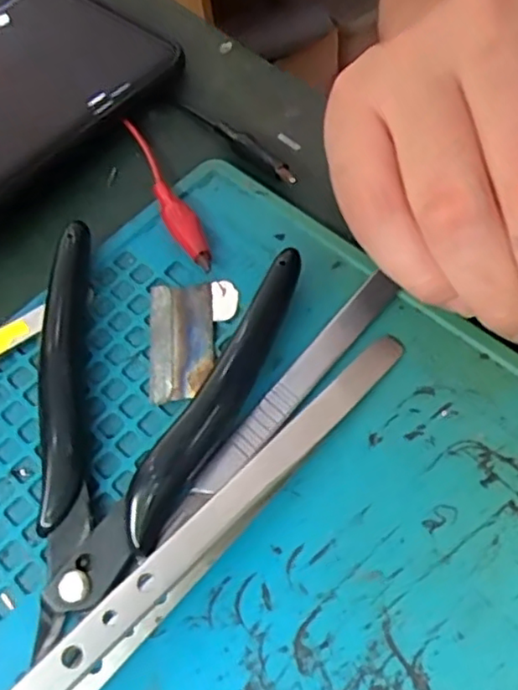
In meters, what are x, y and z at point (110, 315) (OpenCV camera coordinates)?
(-0.046, -0.009, 0.197)

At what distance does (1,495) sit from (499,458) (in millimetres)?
132

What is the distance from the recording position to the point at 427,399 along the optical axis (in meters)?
0.173

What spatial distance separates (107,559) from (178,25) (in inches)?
8.17

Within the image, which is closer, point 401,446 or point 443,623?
point 443,623

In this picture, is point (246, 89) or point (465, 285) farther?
point (246, 89)

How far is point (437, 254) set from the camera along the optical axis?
0.146 metres

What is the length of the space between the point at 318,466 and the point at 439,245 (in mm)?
65

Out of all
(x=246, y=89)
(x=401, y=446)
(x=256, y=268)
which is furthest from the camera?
(x=246, y=89)

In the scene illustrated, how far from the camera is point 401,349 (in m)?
0.180

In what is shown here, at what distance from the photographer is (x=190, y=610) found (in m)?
0.154

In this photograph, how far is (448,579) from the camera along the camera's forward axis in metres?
0.151

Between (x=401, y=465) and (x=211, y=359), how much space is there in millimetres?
61

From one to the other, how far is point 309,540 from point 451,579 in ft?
0.115

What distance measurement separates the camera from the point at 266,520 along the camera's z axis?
0.161 metres

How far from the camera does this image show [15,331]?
0.191 metres

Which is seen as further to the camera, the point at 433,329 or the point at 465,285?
the point at 433,329

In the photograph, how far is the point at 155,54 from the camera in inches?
9.43

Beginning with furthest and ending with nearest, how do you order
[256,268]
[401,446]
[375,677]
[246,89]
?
[246,89] → [256,268] → [401,446] → [375,677]

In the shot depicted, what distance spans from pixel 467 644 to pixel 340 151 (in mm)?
123

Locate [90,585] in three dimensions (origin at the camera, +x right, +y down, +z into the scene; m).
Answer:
(-0.040, 0.058, 0.153)

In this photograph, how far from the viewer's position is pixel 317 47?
1.008 m

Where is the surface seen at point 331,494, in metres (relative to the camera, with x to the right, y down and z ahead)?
(0.019, 0.039, 0.164)
